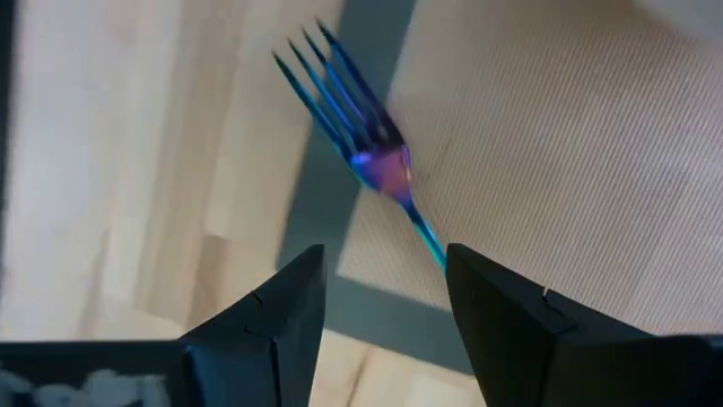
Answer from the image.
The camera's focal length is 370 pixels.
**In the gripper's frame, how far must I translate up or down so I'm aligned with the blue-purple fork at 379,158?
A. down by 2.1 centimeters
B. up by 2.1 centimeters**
B

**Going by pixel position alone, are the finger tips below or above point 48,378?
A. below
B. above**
B

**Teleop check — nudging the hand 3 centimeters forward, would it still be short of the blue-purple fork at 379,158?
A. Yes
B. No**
A

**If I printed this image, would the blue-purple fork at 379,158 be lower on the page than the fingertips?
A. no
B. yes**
A

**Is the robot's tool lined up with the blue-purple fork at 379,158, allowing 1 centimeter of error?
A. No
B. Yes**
A

